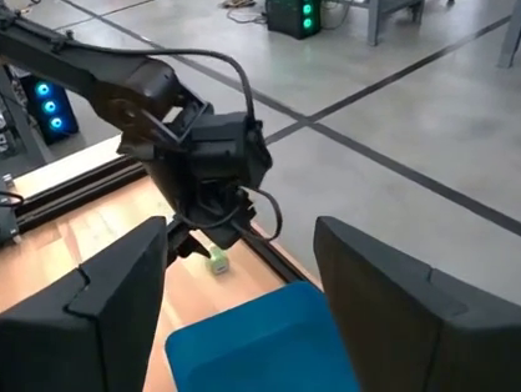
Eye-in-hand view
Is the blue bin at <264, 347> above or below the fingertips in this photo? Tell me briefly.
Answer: In the photo, the blue bin at <264, 347> is below the fingertips.
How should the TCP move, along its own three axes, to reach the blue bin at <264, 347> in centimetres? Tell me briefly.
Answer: Estimate: 5.7 cm to the right, 32.7 cm down and 28.7 cm forward.
